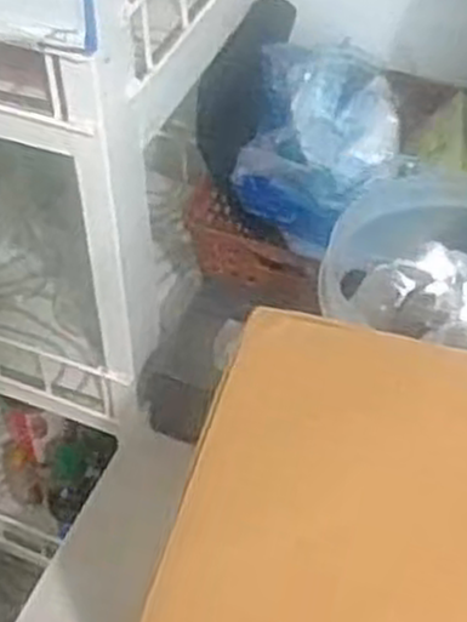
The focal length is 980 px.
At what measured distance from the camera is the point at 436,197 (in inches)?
25.95

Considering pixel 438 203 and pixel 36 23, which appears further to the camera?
pixel 438 203

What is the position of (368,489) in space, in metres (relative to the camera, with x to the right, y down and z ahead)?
(0.062, 0.082, 0.473)

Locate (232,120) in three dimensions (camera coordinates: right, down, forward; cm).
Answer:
(-0.1, -15.7, 79.5)

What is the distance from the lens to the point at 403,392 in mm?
506

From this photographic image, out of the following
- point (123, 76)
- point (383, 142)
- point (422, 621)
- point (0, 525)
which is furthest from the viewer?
point (0, 525)

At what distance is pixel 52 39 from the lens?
0.534 m

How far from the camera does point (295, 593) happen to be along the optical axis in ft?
1.446

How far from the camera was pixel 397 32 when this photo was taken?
873 mm

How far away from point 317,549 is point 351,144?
0.421m

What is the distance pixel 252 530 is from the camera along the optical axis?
0.456 meters

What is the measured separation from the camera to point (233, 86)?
0.792 meters

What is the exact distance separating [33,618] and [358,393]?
12.54 inches

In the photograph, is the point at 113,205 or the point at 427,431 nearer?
the point at 427,431

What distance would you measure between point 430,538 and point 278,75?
430mm

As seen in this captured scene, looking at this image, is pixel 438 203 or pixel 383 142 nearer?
pixel 438 203

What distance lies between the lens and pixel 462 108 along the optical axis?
0.820 metres

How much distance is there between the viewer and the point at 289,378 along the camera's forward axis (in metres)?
0.511

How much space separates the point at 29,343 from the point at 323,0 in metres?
0.409

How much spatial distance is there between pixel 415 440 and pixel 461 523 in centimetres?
4.6

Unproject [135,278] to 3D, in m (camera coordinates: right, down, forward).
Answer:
(-0.072, -0.024, 0.719)

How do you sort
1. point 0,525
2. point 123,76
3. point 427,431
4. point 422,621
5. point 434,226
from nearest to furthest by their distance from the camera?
point 422,621
point 427,431
point 123,76
point 434,226
point 0,525

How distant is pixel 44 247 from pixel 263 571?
1.889 ft
